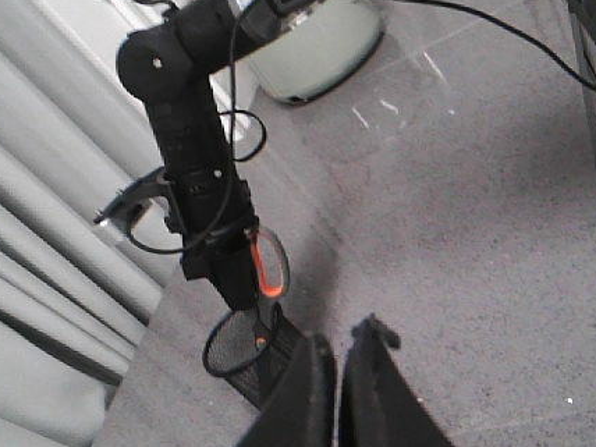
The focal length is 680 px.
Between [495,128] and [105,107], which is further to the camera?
[105,107]

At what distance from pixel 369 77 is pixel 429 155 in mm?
307

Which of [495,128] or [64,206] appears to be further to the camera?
[64,206]

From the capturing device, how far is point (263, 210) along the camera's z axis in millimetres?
997

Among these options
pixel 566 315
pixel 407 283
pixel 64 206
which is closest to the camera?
pixel 566 315

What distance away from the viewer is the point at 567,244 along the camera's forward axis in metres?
0.605

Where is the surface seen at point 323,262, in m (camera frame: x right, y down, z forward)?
(0.031, 0.046, 0.816)

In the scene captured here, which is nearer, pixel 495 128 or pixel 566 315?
pixel 566 315

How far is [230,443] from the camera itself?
70.1cm

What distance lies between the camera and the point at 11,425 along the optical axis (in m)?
0.796

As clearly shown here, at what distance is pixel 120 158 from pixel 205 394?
46.1 centimetres

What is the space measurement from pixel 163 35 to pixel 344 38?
0.655m

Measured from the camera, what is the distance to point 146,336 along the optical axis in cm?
94.9

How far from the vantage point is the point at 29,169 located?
0.961 metres

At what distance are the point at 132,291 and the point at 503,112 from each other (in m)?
0.580

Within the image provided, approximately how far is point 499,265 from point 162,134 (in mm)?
329

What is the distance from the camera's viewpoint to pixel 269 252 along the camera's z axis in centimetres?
66.8

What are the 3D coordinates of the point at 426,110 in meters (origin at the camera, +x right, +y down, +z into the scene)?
(0.175, -0.153, 0.917)

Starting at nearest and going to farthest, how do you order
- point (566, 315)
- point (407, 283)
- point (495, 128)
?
point (566, 315) → point (407, 283) → point (495, 128)

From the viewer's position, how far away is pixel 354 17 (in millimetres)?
1129

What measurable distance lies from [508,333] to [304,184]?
46.2 cm

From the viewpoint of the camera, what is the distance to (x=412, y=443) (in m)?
0.080

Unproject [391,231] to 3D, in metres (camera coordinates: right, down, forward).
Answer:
(0.107, 0.010, 0.778)
